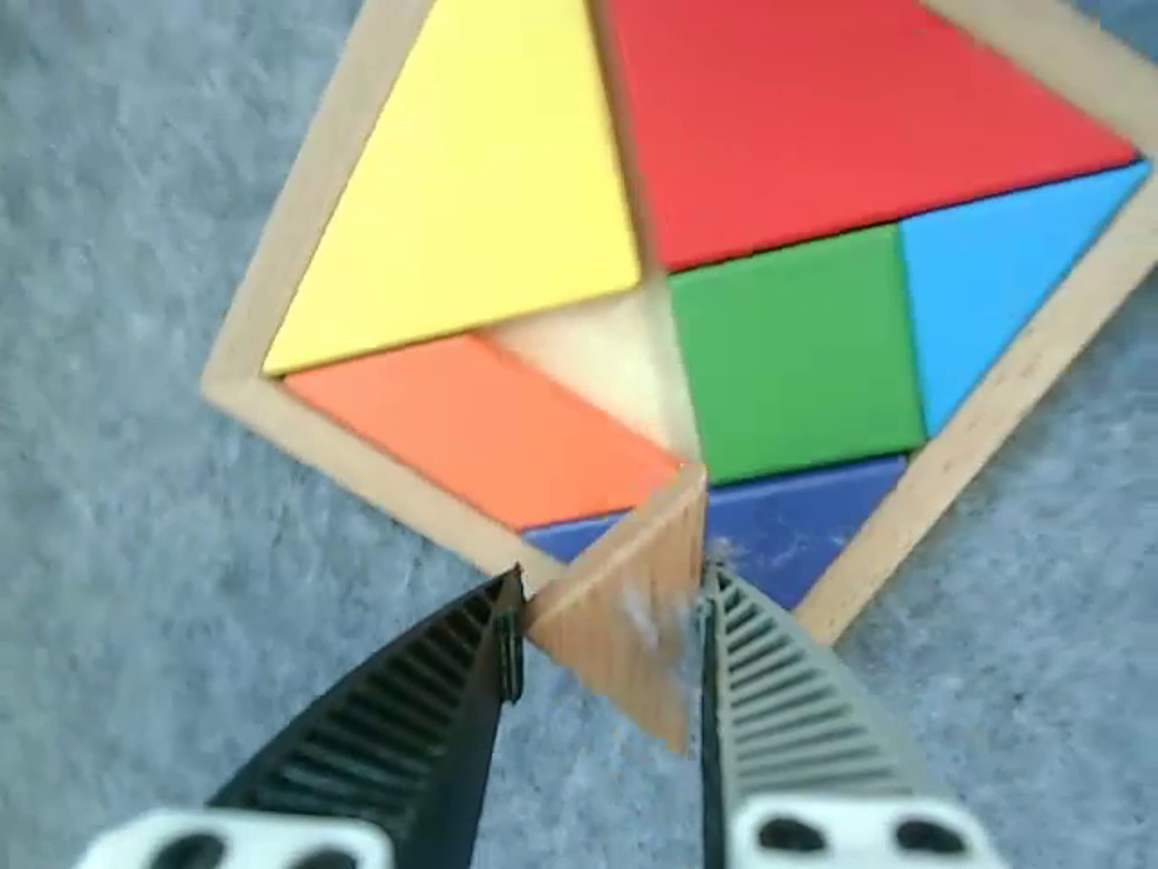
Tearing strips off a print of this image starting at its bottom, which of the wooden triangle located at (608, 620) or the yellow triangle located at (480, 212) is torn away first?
the wooden triangle
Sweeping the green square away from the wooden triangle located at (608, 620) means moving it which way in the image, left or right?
right
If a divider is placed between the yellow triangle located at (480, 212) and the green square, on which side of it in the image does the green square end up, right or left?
right
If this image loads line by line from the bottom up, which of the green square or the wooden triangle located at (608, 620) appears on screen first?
the wooden triangle
